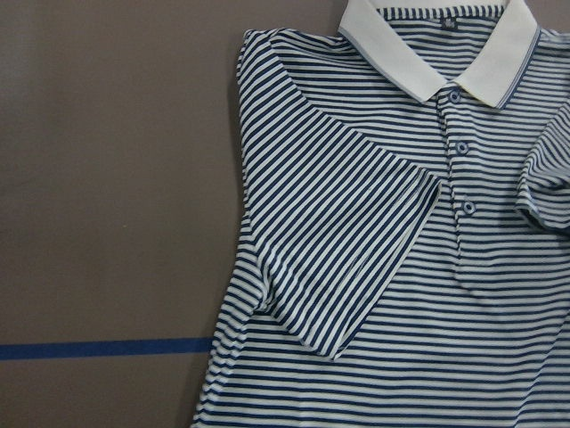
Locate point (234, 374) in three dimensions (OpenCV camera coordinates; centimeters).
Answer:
(-3.4, 10.8, 28.1)

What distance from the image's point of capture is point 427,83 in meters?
0.350

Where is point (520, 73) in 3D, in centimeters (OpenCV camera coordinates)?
(20.7, -12.6, 36.4)

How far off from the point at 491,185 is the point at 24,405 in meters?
0.373

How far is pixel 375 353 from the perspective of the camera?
0.293 meters

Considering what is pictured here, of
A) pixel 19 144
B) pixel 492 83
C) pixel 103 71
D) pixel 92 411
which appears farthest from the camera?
pixel 492 83

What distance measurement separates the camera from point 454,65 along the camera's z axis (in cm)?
36.9

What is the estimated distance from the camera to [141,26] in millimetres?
350

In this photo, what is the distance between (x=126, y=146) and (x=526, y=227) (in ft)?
1.052

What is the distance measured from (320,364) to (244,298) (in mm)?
70

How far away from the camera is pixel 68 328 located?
283 millimetres

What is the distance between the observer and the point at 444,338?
0.298 metres

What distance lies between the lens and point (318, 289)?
0.298 metres

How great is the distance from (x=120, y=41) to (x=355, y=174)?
0.224 metres

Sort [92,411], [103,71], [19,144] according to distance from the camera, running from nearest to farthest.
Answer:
[92,411], [19,144], [103,71]

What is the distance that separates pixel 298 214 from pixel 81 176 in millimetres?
166

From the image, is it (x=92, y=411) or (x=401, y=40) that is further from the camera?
(x=401, y=40)

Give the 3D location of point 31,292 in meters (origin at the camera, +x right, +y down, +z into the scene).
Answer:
(-0.176, 0.052, 0.287)

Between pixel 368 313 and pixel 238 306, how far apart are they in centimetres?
9.3

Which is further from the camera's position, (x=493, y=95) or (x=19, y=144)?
(x=493, y=95)

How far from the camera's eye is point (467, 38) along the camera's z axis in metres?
0.376

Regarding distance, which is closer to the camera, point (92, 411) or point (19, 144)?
point (92, 411)

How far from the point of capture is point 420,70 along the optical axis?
35.3cm
